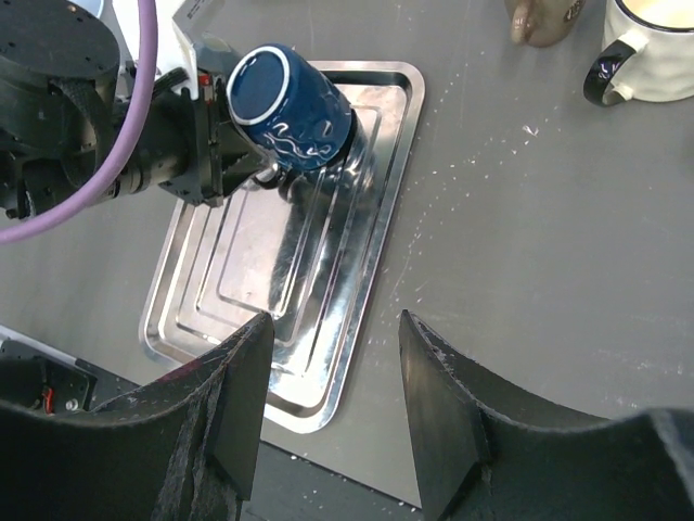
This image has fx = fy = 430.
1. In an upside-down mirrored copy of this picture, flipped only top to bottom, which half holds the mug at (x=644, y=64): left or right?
right
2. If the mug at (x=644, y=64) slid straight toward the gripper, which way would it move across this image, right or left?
left
